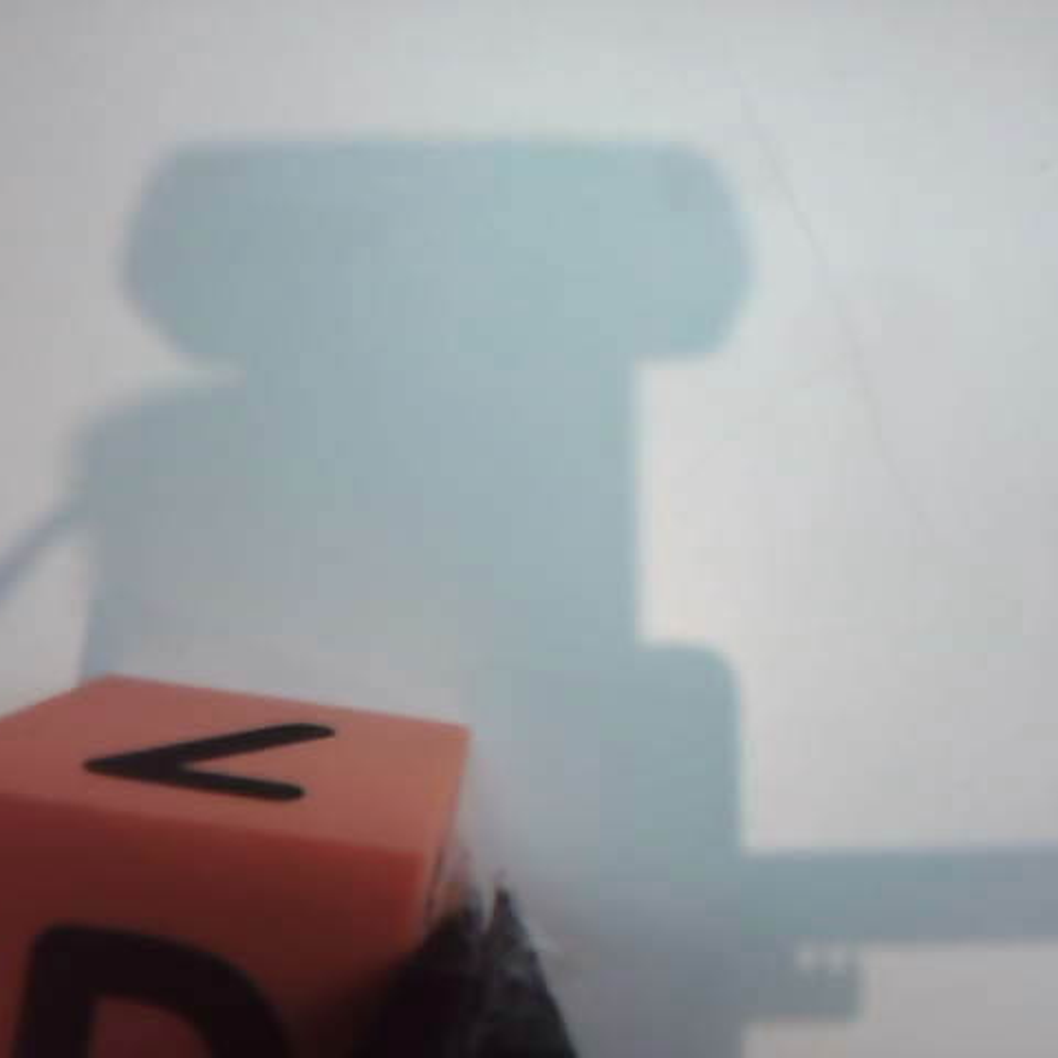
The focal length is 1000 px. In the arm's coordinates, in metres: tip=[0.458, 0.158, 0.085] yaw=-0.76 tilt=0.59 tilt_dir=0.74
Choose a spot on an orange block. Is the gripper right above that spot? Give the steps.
Orange block: at (170, 858)
Spot straight below the gripper: (503, 798)
Error right in the picture ≈ -0.027 m
Error up in the picture ≈ 0.007 m (measured in the arm's xy plane; from this camera angle, the point appears below the landing spot)
Picture right, in the arm's axes = (cos(yaw), sin(yaw)) = (cos(-0.76), sin(-0.76)) = (0.725, -0.689)
Picture up, in the arm's axes = (-sin(yaw), cos(yaw)) = (0.689, 0.725)
Move = error right × picture right + error up × picture up = -0.027 × (0.725, -0.689) + 0.007 × (0.689, 0.725) = (-0.015, 0.024) m
Goal = tip + move = (0.458, 0.158) + (-0.015, 0.024) = (0.443, 0.182) m
Distance to move = √((-0.015)² + 0.024²) = 0.028 m
Lined up (within 0.02 m)? 0.028 ≥ 0.02, so no
